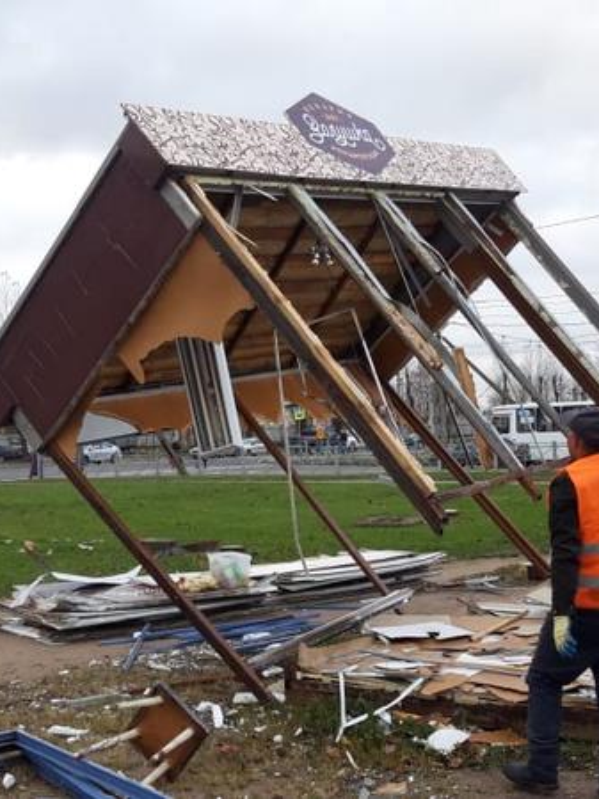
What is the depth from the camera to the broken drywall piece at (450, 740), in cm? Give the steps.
Opposite edges: (424, 744), (470, 734)
Real span across the view ~ 23.5 cm
Span in the image = sqrt((470 - 424)**2 + (744 - 734)**2) = 47 px
Focal length ~ 1080 px
Depth = focal length * real span / span in the image = 1080 * 23.5 / 47 = 540.0 cm
